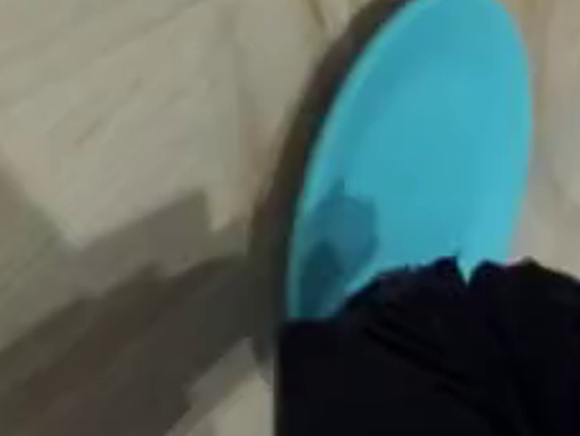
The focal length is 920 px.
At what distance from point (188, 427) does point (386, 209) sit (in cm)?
7.3

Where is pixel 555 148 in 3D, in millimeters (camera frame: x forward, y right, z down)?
(324, 92, -24)

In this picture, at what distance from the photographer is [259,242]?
0.198 m

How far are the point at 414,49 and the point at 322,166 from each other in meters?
0.042

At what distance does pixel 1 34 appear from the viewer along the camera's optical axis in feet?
0.437

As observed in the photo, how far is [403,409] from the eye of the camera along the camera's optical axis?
0.480 feet

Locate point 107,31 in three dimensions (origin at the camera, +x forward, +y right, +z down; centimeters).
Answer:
(14.9, -3.0, -3.0)

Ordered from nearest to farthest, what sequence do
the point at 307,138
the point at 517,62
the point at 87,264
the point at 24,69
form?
the point at 24,69, the point at 87,264, the point at 307,138, the point at 517,62

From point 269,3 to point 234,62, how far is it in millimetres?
14

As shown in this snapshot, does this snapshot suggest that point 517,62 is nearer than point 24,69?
No

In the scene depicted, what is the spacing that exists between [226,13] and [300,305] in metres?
0.067

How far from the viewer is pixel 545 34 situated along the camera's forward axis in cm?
29.2

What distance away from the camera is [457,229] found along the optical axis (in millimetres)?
263

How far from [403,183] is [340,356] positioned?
0.084 metres

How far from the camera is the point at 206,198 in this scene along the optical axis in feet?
0.589

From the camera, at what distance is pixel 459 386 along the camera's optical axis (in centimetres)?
15.3

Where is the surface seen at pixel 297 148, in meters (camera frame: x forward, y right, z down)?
(0.200, 0.002, -0.015)

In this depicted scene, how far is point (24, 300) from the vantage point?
149 millimetres

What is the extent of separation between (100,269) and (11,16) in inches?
1.89

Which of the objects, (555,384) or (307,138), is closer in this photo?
(555,384)

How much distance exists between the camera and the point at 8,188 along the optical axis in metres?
0.141

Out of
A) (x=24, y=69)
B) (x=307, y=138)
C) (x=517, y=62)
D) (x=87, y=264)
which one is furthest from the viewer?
(x=517, y=62)
